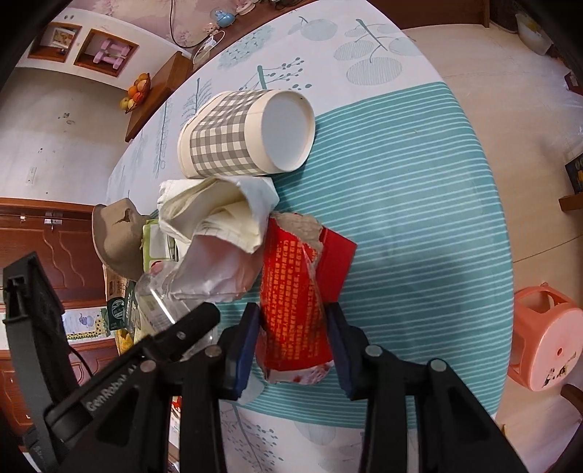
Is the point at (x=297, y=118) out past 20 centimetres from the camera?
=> Nope
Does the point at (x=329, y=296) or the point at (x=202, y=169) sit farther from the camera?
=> The point at (x=202, y=169)
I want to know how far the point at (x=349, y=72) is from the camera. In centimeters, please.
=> 12.6 centimetres
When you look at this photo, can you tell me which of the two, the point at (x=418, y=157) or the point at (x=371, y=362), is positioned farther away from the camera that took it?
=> The point at (x=418, y=157)
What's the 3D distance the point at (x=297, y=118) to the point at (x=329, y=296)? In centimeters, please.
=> 10.8 centimetres
